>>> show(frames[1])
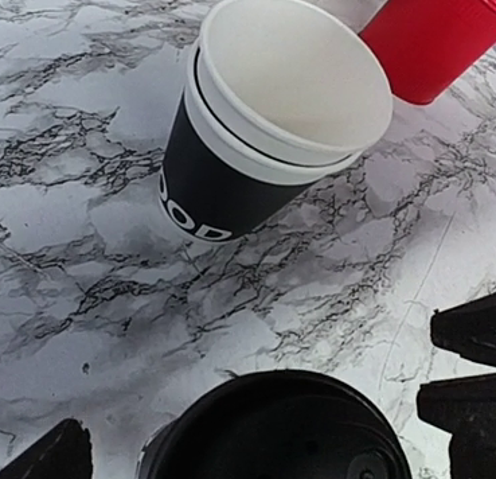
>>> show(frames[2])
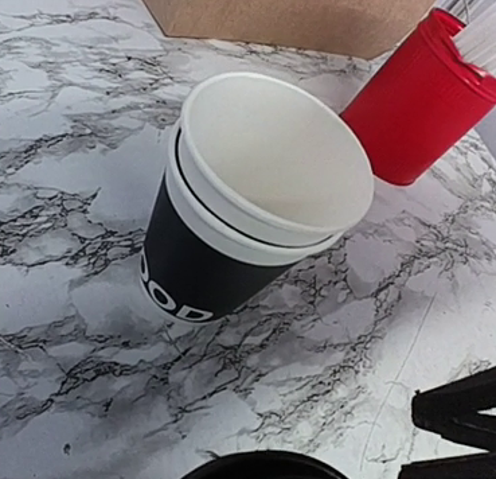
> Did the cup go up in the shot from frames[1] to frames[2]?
No.
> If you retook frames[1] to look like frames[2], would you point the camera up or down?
Up.
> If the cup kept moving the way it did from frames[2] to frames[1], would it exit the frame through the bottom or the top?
The top.
